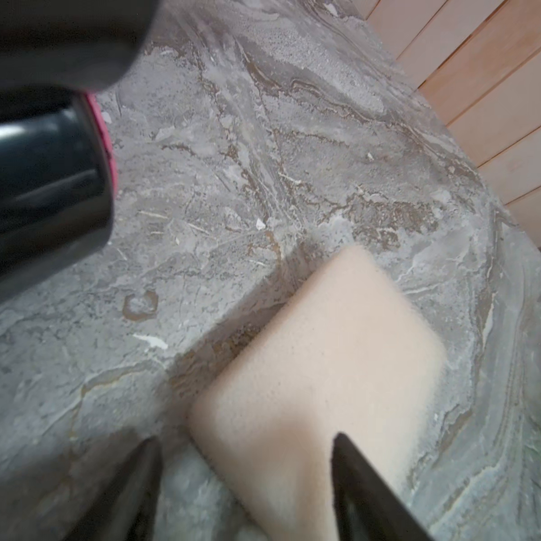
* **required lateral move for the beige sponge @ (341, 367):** right
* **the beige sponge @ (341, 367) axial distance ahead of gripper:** 0.026 m
